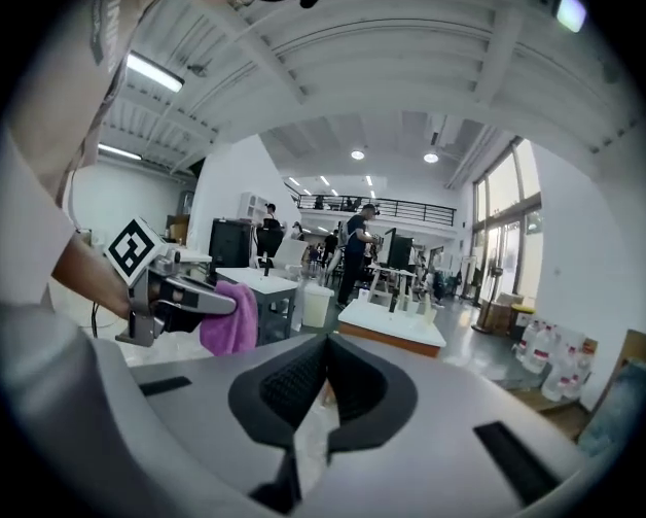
Guess how far point <207, 170> is from the lens.
Answer: 6.6 feet
How far away from the viewer does point <243, 149> sit?
Answer: 10.0 feet
I need to know which is nearer the camera, point <419, 232> or point <385, 132>.
Answer: point <385, 132>
